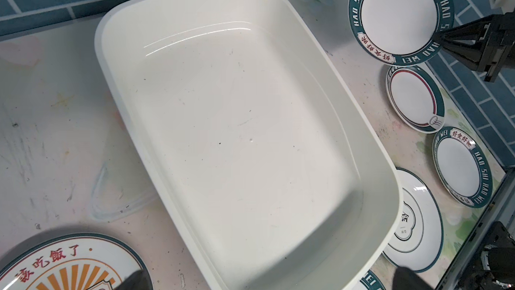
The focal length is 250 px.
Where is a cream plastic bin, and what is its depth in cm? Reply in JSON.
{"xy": [268, 163], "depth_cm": 42.3}
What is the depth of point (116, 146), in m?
0.366
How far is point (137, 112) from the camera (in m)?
0.375
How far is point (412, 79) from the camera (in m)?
0.649
